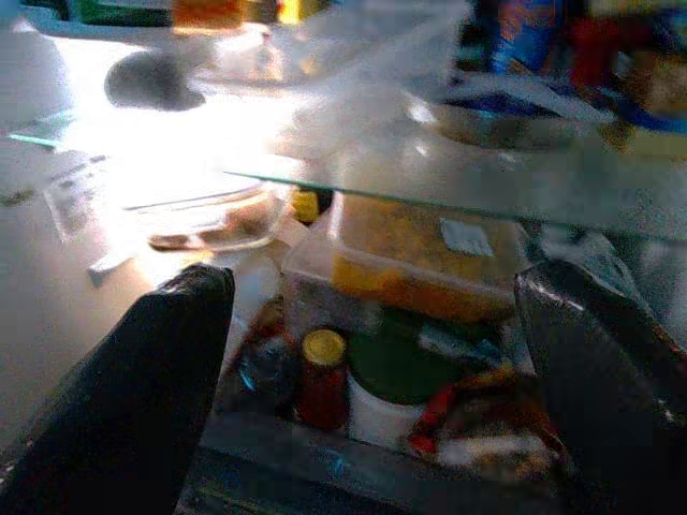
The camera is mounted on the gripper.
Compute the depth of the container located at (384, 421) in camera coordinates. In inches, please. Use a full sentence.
The distance from the camera to the container located at (384, 421) is 14.3 in.

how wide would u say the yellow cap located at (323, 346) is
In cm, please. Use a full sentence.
For the yellow cap located at (323, 346), the width is 3.5 cm.

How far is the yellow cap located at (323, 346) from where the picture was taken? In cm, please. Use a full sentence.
The distance from the camera to the yellow cap located at (323, 346) is 36.4 cm.

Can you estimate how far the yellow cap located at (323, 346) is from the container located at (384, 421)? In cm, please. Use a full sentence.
The container located at (384, 421) and the yellow cap located at (323, 346) sit about 8.1 cm from each other.

